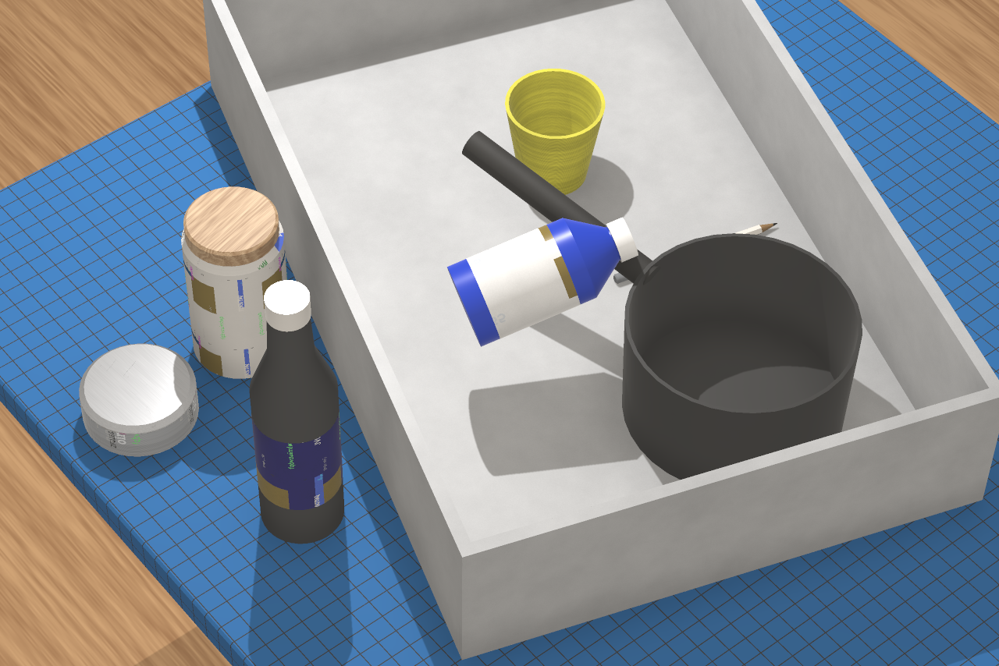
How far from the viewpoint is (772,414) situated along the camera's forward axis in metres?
1.868

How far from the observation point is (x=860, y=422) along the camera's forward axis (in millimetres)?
1982

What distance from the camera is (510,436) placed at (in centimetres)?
197.0

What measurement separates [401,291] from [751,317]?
26.8 cm

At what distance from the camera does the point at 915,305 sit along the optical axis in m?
1.939

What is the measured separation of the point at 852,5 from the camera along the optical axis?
10.759 feet

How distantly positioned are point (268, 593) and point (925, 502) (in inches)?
18.50

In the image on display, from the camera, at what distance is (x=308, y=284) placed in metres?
2.024

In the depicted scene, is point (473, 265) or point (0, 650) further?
point (0, 650)

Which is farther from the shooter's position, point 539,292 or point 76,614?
point 76,614

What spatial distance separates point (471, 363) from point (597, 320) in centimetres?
10.5

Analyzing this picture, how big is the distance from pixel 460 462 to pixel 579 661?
7.44 inches

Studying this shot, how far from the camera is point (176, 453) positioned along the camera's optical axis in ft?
6.429

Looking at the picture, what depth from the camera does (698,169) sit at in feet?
7.050

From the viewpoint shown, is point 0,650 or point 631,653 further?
point 0,650

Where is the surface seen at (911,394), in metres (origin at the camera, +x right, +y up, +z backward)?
(0.305, -0.046, -1.989)

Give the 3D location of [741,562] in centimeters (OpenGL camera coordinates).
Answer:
(16.9, -16.1, -188.4)
